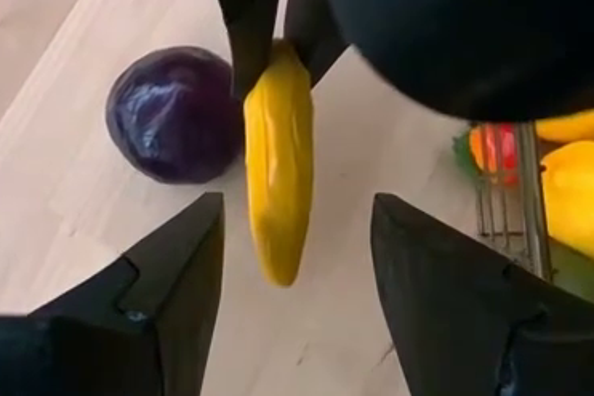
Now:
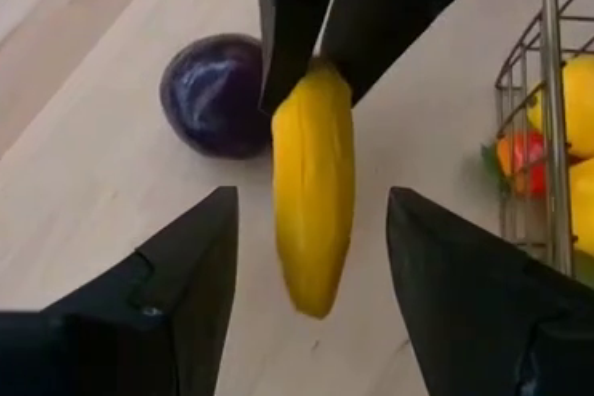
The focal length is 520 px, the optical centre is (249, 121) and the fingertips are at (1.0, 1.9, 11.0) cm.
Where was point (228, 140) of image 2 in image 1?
[183, 166]
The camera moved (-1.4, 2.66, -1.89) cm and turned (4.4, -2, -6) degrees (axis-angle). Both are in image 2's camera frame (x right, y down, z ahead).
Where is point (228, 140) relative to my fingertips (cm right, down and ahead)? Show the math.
Match in image 1: (183, 166)
Lens distortion: small
Corrected for the turn = (183, 166) rotated by (-4.4, 2, 6) degrees = (194, 200)
Shift in y = 200 - 140 = 60 px
Pixels from centre = 200 - 121 = 79 px
Depth = (focal length × move down - pixels from centre × move ahead) / shift = (520 × 2.66 - 79 × (-1.89)) / 60 = (1383.2 - (-149.31)) / 60 = 1532.51 / 60 = 25.5 cm
Right of the camera = (x - centre x) × depth / focal length = (228 - 249) × 25.5 / 520 = -1.0 cm
Down from the camera = (y - centre y) × depth / focal length = (140 - 121) × 25.5 / 520 = 0.9 cm
From the fingertips = (right, down, depth) - fingertips = (-1.0, 0.9, 25.5) - (1.0, 1.9, 11.0) = (-2.0, -1.0, 14.5) cm
Between the fingers? no
